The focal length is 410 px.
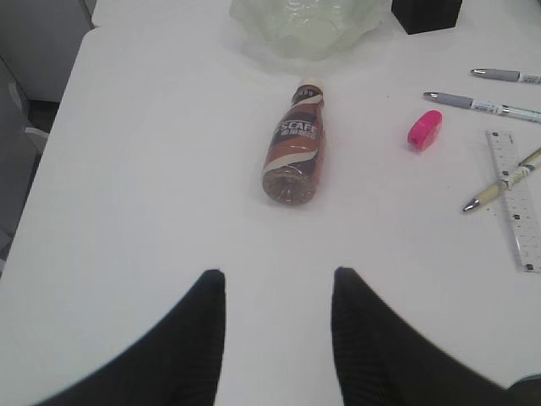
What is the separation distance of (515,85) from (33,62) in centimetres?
135.9

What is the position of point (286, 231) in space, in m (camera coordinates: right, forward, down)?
(0.016, 0.411, 0.042)

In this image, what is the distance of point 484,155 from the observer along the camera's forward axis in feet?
1.485

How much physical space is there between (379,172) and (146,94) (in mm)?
324

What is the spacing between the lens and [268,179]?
400 mm

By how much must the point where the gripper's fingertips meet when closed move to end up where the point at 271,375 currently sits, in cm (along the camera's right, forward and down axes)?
(-0.2, 21.0, 11.6)

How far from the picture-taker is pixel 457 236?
394 mm

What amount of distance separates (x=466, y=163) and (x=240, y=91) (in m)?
0.287

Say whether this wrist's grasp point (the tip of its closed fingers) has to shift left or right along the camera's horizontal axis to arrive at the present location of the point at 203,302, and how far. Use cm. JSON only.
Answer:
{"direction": "left", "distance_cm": 1.8}

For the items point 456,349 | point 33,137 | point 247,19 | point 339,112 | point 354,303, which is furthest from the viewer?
point 33,137

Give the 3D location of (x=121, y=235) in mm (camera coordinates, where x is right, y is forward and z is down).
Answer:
(-151, 420, 47)

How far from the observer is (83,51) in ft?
2.079

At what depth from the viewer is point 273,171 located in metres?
0.392

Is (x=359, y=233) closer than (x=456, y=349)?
No

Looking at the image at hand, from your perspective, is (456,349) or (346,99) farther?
(346,99)

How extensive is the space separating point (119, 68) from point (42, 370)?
41.1 cm

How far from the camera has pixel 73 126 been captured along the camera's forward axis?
1.735ft

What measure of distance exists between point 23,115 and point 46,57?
0.203 metres

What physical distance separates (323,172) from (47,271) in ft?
0.960

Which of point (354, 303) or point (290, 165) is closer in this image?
point (354, 303)

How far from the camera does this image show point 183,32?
0.647 metres

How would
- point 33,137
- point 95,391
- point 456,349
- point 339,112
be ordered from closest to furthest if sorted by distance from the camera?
point 95,391, point 456,349, point 339,112, point 33,137

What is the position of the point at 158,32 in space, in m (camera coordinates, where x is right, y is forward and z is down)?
(-0.176, 0.652, -0.243)

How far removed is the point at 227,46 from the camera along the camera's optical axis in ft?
2.021

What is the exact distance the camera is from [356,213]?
417 mm

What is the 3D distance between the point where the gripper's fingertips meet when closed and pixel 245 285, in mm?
265

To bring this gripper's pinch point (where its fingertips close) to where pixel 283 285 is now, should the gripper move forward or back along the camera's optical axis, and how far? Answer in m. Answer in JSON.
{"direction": "forward", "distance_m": 0.255}
